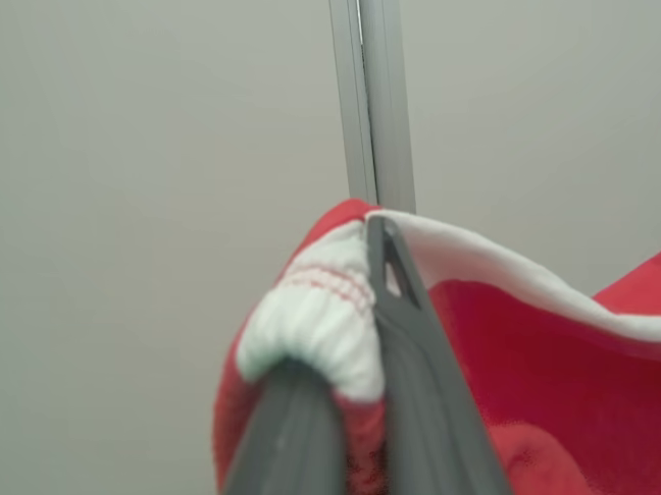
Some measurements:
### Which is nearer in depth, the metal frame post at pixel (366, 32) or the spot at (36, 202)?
The spot at (36, 202) is in front.

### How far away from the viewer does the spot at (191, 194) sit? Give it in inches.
16.5 inches, roughly.

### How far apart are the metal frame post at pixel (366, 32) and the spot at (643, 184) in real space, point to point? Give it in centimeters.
Looks like 39.6 centimeters.

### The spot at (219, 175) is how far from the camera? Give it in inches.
16.7 inches or so.

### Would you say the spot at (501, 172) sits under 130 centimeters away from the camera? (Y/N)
Y.

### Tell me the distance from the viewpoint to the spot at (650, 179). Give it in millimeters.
Approximately 580 millimeters.

